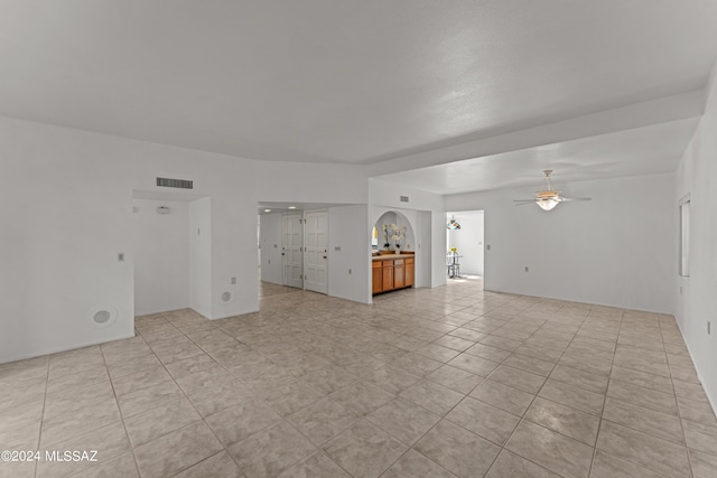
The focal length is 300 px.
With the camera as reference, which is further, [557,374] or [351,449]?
[557,374]

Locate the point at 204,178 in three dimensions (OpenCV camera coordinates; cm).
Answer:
(-263, -103, 514)

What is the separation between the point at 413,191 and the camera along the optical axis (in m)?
7.74

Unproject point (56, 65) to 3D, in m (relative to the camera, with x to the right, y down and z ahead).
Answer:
(-2.53, -1.46, 2.52)

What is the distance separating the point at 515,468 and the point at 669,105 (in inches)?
148

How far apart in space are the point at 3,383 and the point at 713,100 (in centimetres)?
721

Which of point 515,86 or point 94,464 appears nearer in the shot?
point 94,464

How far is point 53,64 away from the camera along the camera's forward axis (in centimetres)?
251

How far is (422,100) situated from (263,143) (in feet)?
8.73

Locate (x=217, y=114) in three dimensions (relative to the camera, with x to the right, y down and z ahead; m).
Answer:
(-1.67, -1.48, 3.58)

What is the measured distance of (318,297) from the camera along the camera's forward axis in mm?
7160

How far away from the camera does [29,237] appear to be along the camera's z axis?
12.2ft

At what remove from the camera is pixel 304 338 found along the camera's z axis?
4.35 meters

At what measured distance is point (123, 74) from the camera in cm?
267

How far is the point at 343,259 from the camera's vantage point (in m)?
7.00

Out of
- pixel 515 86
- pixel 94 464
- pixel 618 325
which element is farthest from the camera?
pixel 618 325

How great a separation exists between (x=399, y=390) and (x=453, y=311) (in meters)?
3.31

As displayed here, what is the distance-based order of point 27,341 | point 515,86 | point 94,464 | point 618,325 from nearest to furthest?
point 94,464 → point 515,86 → point 27,341 → point 618,325

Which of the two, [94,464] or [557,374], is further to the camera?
[557,374]

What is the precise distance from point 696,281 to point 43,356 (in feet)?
25.7

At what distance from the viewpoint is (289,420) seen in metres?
2.43

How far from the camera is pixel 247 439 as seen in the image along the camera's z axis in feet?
7.24

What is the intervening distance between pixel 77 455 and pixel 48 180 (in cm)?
349
